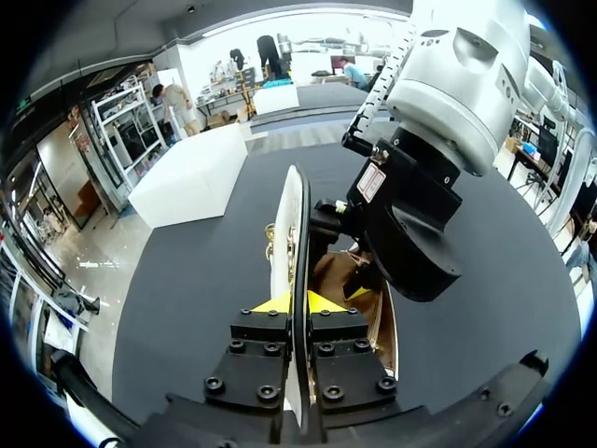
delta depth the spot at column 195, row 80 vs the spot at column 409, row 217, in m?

3.661 m

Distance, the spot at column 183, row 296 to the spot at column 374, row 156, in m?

0.430 m

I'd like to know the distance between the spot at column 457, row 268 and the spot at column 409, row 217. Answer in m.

0.052 m

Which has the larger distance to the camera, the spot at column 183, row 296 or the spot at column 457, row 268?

the spot at column 183, row 296

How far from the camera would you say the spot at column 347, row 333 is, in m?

0.074 m

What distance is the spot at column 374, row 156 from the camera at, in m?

0.129 m

